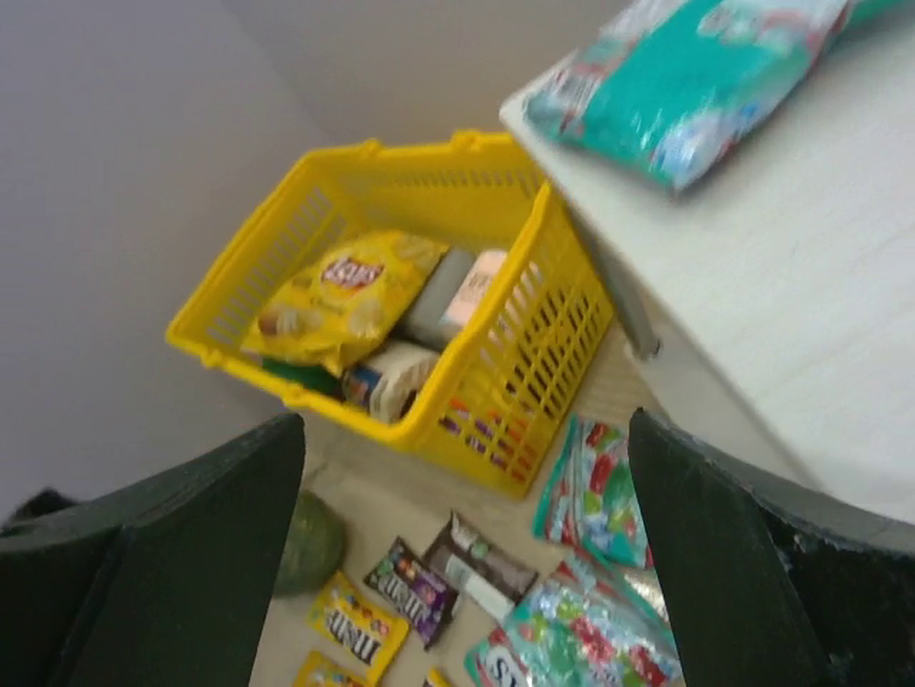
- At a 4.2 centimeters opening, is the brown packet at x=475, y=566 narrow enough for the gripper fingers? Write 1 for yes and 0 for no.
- 0
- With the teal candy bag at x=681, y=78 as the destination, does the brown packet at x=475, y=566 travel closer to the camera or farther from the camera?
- closer
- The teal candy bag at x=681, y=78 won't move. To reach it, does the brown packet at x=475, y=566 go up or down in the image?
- up
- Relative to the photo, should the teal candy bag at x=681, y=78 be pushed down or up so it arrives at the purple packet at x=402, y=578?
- down
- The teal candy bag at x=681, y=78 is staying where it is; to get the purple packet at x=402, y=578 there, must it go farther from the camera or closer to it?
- closer
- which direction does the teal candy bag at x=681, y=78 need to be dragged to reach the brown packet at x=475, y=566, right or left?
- left
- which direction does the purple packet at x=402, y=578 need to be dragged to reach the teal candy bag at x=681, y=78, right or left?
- right
